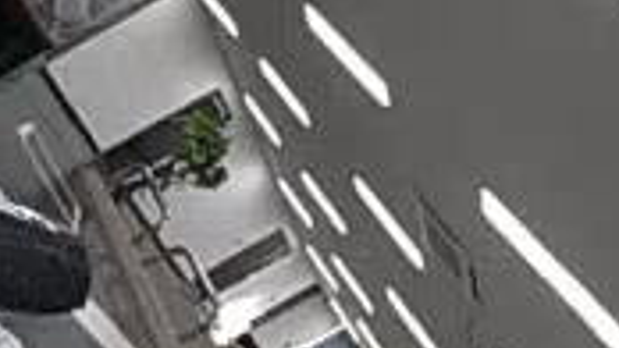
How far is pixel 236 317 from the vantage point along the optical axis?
8.144m

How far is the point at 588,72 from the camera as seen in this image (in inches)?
132.99

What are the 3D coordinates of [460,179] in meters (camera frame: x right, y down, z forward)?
(1.003, 0.040, 5.427)

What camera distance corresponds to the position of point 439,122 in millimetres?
5192

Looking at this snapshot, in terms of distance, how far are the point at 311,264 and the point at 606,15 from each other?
5.850 meters

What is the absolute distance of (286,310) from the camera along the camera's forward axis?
833.3 cm

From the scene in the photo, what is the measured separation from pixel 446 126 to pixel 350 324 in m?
3.883

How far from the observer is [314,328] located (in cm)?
836.4

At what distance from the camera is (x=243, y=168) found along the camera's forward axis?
865.9 centimetres

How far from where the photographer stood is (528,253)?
4811 mm

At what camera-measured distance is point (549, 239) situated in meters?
4.615

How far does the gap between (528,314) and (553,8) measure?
2867mm

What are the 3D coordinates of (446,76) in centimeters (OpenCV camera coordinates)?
(79.3, -58.0, 474.8)

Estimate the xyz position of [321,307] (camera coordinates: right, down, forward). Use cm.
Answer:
(10.7, 145.3, 846.1)

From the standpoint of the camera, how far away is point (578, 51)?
3.367m
